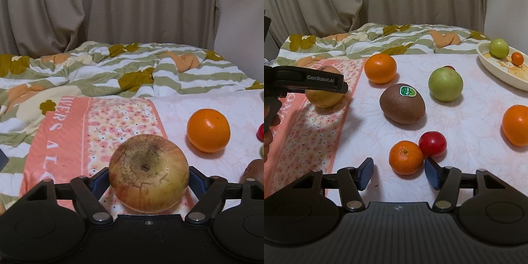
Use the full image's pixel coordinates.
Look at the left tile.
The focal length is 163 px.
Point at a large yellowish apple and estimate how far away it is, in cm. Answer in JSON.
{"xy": [149, 166], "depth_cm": 11.8}
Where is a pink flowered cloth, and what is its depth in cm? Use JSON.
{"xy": [62, 138], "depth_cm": 20.3}
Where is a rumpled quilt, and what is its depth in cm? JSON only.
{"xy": [106, 69], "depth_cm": 71.5}
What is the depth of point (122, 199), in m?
0.119
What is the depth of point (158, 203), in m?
0.113
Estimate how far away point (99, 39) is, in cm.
110.5
